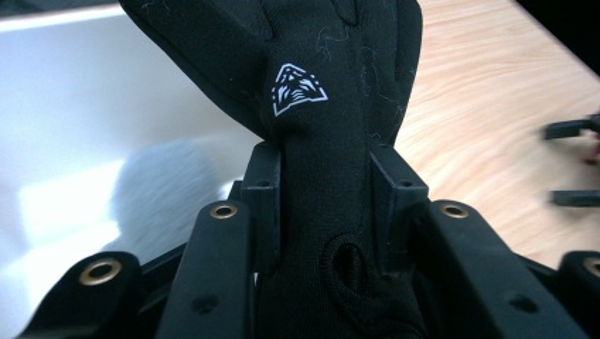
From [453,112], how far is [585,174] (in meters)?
0.186

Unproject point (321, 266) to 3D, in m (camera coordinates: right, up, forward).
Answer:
(0.006, -0.025, 0.080)

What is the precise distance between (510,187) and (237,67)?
1.227 ft

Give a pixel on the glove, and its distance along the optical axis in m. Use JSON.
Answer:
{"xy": [321, 212], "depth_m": 0.085}

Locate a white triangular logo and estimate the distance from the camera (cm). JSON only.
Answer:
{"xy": [297, 88], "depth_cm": 9.6}

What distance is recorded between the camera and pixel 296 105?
95 millimetres

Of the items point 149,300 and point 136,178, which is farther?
point 136,178

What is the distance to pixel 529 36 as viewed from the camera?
1.714ft

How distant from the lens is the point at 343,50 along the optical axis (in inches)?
3.88

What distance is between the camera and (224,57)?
10.2 cm

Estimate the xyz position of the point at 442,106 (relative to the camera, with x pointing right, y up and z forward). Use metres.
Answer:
(0.186, 0.083, 0.401)

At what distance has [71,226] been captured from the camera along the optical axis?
0.253 m

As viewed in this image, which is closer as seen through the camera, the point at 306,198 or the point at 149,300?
the point at 149,300

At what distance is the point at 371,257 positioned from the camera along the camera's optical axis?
3.39 inches

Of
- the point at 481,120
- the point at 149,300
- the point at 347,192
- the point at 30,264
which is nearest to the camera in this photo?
the point at 149,300

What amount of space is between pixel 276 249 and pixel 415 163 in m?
0.300

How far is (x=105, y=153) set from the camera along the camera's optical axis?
28.0 cm

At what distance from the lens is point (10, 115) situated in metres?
0.253

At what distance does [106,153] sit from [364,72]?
0.267 metres
